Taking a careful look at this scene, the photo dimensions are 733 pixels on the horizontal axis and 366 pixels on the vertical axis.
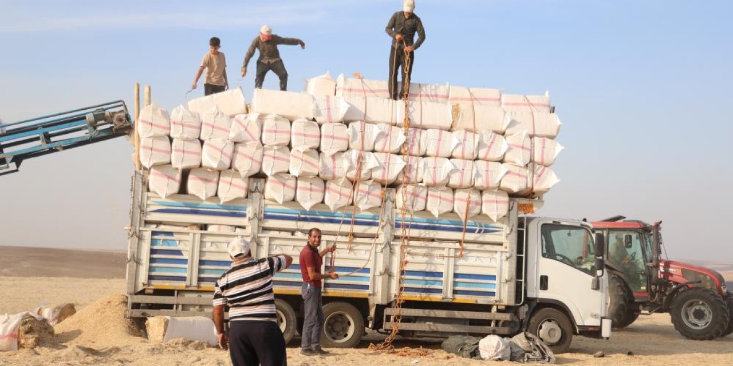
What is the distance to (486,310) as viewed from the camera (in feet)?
44.7

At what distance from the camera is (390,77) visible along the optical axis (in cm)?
1373

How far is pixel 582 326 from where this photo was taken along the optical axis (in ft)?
44.7

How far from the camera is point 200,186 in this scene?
12344 millimetres

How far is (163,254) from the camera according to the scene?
40.4 feet

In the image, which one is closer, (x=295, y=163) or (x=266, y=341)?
(x=266, y=341)

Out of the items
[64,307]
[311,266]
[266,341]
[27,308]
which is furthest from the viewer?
[27,308]

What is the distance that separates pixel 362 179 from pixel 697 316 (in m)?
10.1

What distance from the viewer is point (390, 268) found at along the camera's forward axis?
1298 centimetres

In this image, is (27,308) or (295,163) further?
(27,308)

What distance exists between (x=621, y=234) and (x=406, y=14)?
850 centimetres

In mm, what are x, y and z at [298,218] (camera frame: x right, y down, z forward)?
(-1003, 516, 12734)

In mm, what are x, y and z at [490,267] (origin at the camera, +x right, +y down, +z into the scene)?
(1900, 1303, 13312)

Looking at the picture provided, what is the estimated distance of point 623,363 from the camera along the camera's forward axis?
12.9 metres

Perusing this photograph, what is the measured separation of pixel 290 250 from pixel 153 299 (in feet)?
6.70

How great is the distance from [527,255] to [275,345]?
23.3 feet

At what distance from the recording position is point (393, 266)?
13.0m

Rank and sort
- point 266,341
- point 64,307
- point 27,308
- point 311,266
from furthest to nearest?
point 27,308 → point 64,307 → point 311,266 → point 266,341

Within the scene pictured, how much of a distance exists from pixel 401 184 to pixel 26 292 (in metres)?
15.8

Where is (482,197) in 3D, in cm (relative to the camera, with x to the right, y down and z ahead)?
(177, 22, 1327)

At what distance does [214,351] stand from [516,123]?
5679 mm

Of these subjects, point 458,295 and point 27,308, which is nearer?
point 458,295

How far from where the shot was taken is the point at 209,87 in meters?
14.6
